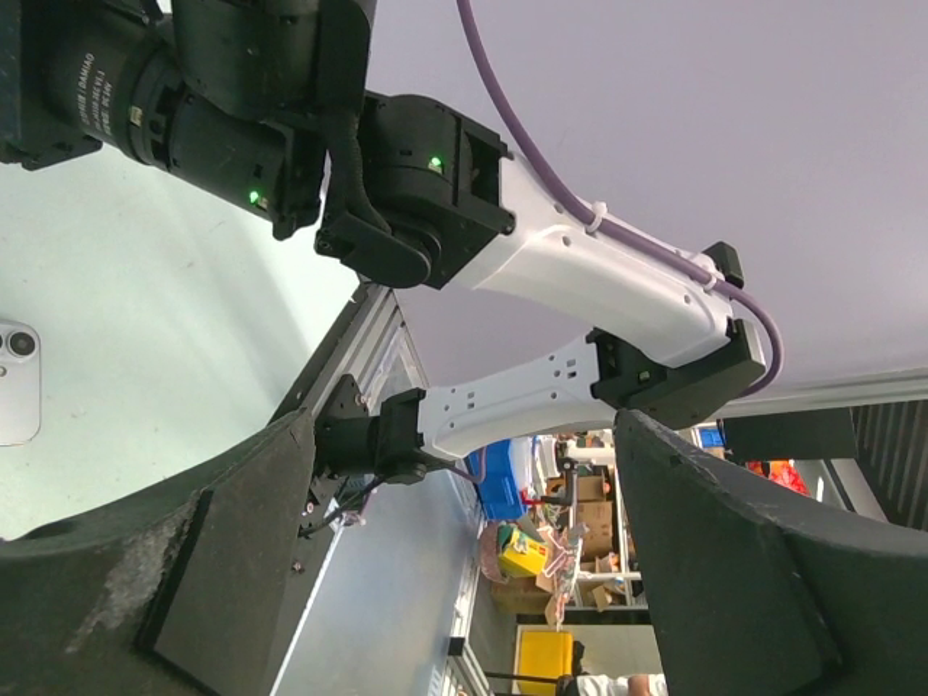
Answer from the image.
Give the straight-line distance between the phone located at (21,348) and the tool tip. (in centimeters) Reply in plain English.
The phone located at (21,348) lies roughly 31.5 cm from the fingertips.

